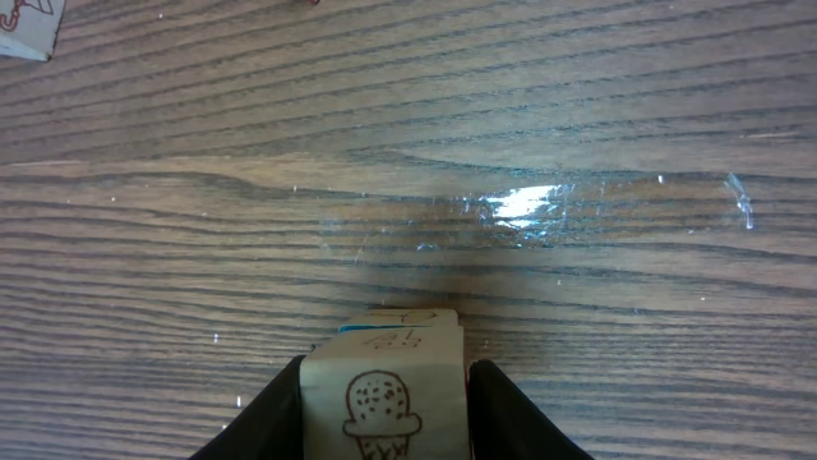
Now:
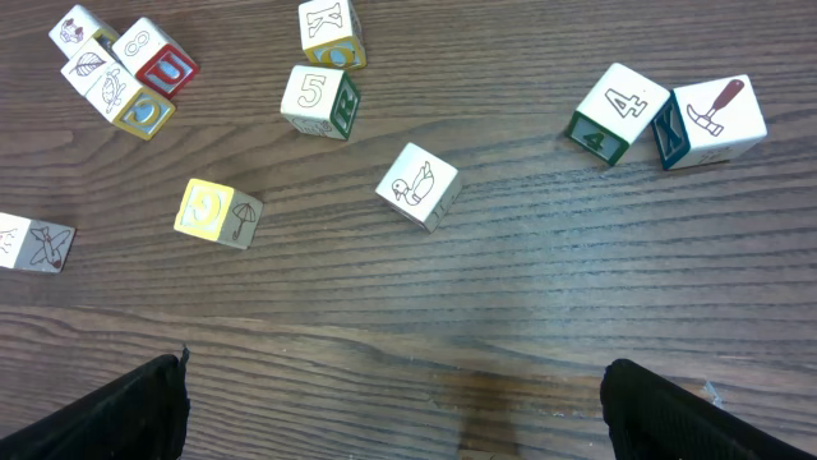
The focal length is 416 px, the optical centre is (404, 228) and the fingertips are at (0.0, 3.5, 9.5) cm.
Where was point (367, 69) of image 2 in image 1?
out of view
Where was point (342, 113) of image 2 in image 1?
out of view
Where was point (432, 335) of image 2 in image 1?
[323, 151]
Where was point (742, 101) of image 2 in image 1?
out of view
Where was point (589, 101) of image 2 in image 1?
out of view
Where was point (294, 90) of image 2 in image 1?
out of view
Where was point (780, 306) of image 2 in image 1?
out of view
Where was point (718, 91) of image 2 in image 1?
out of view
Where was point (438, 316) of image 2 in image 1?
[331, 123]
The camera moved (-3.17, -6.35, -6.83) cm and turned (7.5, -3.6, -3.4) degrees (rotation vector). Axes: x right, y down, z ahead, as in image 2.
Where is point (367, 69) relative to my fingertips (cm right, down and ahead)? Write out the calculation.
In image 1: out of view, so can't triangulate
Depth by eye ≈ 25.3 cm
Right of the camera = (x − centre x) × depth ÷ focal length = (367 − 404) × 25.3 ÷ 416 = -2.3 cm
Down from the camera = (y − centre y) × depth ÷ focal length = (69 − 228) × 25.3 ÷ 416 = -9.7 cm
Offset = (right, down, depth) − fingertips = (-2.3, -9.7, 25.3) − (0.0, 3.5, 9.5) = (-2.3, -13.2, 15.8) cm
Is that point where the fingertips would close? no
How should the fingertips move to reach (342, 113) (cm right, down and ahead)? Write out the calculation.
In image 1: out of view, so can't triangulate
Depth by eye ≈ 23.2 cm
Right of the camera = (x − centre x) × depth ÷ focal length = (342 − 404) × 23.2 ÷ 416 = -3.5 cm
Down from the camera = (y − centre y) × depth ÷ focal length = (113 − 228) × 23.2 ÷ 416 = -6.4 cm
Offset = (right, down, depth) − fingertips = (-3.5, -6.4, 23.2) − (0.0, 3.5, 9.5) = (-3.5, -9.9, 13.7) cm
Is that point where the fingertips would close? no
